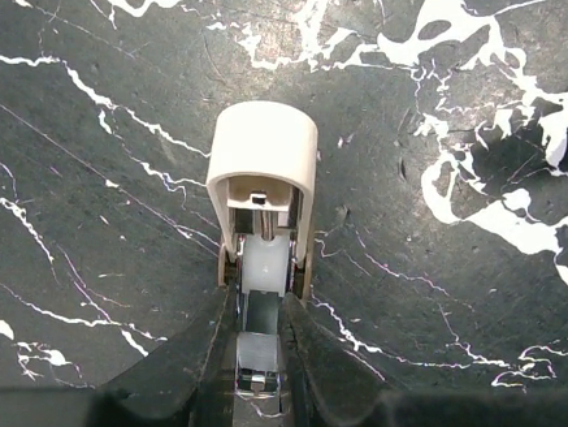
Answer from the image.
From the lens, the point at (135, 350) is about 18 centimetres away.
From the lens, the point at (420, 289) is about 17 centimetres away.
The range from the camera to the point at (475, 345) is 18 centimetres.
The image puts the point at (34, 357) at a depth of 18 centimetres.
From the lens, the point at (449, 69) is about 16 centimetres away.
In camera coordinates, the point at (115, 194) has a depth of 17 centimetres.
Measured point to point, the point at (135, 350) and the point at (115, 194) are 6 centimetres apart.
